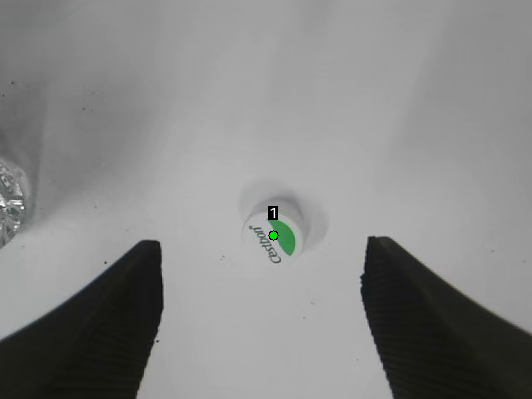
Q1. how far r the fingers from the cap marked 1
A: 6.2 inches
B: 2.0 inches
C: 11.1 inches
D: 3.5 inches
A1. D

